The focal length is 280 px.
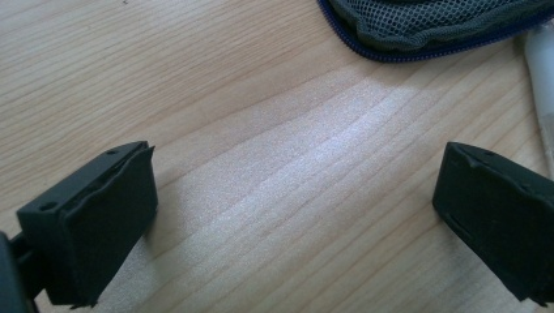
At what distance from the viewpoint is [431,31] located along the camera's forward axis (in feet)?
0.352

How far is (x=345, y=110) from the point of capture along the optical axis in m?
0.111

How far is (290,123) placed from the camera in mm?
109

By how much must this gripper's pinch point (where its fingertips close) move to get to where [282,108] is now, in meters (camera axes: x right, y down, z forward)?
(-0.008, -0.021, 0.000)

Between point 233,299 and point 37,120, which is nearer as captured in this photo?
point 233,299

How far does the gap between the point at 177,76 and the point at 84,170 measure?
0.205ft

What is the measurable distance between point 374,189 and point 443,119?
42 mm

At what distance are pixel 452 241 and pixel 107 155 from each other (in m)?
0.107

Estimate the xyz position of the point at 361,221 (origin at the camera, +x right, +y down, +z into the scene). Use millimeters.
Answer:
(28, 22, 95)

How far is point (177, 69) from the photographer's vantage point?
0.389ft

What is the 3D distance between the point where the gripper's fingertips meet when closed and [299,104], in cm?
2.2

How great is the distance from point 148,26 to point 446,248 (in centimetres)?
14.8

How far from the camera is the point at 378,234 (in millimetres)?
93

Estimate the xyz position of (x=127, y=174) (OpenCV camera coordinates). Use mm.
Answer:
(-37, 4, 71)

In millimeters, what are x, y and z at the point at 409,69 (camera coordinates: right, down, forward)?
(56, -37, 120)

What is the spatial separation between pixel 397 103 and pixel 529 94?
55 mm

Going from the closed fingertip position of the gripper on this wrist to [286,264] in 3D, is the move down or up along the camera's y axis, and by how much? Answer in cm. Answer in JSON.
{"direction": "down", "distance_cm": 3.2}

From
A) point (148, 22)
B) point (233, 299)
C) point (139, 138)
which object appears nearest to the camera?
point (233, 299)

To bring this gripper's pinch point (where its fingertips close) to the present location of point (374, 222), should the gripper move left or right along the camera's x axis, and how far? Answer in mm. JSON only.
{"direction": "right", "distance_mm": 23}

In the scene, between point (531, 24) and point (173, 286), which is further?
point (531, 24)

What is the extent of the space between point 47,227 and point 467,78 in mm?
146

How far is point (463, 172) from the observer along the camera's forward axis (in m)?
0.075

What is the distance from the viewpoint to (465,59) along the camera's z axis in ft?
0.400

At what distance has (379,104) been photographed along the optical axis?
11.3 centimetres

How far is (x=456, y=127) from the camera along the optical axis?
10.9 cm

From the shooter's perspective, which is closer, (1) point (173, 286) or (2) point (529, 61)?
(1) point (173, 286)

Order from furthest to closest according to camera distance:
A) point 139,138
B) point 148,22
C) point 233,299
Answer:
point 148,22 > point 139,138 > point 233,299
